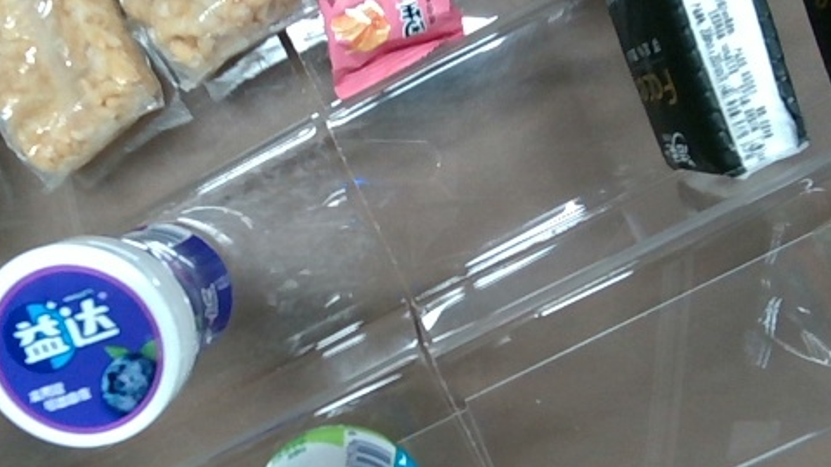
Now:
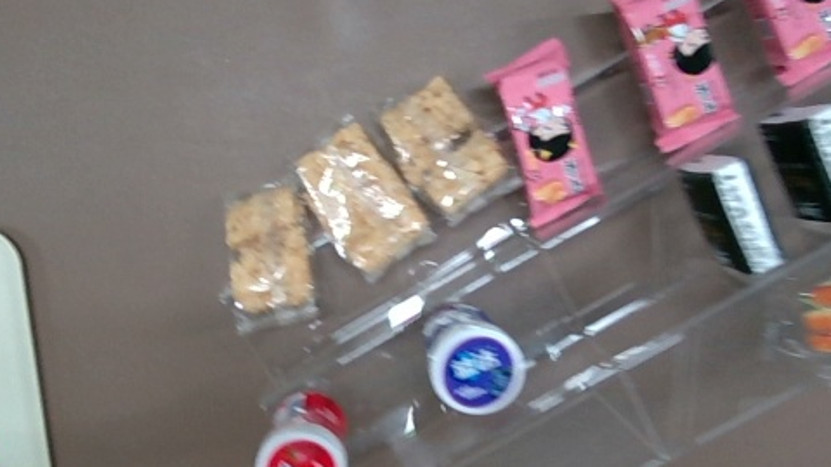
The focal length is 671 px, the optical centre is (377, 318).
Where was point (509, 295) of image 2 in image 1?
[326, 237]
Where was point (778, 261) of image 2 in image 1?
[791, 144]
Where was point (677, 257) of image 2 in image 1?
[615, 187]
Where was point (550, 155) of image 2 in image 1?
out of view
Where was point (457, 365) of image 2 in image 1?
[26, 331]
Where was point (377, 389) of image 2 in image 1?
hidden
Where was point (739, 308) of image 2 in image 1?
[718, 280]
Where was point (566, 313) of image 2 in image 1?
[423, 272]
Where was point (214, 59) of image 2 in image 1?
out of view
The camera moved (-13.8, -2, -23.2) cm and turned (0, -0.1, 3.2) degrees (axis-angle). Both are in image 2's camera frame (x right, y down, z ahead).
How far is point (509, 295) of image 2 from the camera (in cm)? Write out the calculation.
In image 1: (326, 237)
Lens distortion: small
Corrected for the turn = (326, 237) rotated by (0, 0.1, -3.2) degrees = (323, 240)
Disparity in x = 323 - 509 = -186 px
Pixels from centre = 323 - 377 = -54 px
Depth = (focal length × move right - pixels from centre × move ahead) / disparity = (671 × (-13.8) - (-54) × (-23.2)) / (-186) = (-9259.8 - 1252.8) / (-186) = -10512.6 / (-186) = 56.5 cm
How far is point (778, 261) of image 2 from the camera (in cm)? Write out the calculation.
In image 1: (791, 144)
Lens distortion: small
Corrected for the turn = (791, 144) rotated by (0, 0.1, -3.2) degrees = (782, 121)
Disparity in y = 121 - 261 = -140 px
Pixels from centre = 121 - 318 = -197 px
Depth = (focal length × move down - pixels from centre × move ahead) / disparity = (671 × (-2) - (-197) × (-23.2)) / (-140) = (-1342 - 4570.4) / (-140) = -5912.4 / (-140) = 42.2 cm
